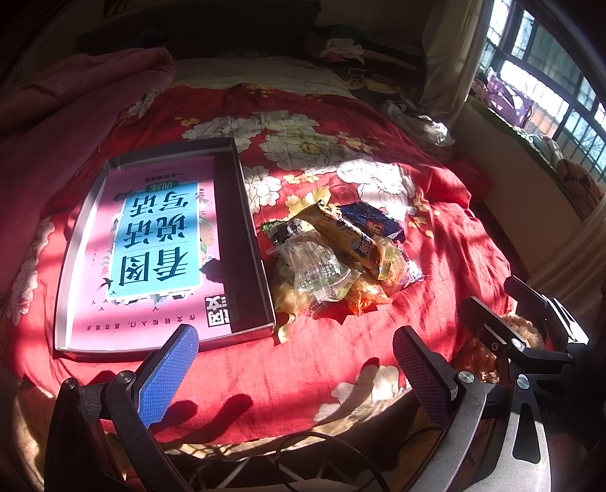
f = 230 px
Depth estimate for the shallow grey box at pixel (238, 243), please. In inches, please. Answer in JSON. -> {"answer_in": 10.0}
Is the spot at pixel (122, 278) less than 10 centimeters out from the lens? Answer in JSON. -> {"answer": false}
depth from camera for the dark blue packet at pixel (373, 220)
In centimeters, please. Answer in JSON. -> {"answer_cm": 23.2}
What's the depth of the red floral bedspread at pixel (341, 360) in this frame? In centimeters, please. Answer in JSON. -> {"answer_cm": 20.2}
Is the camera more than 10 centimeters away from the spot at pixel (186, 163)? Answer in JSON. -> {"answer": true}
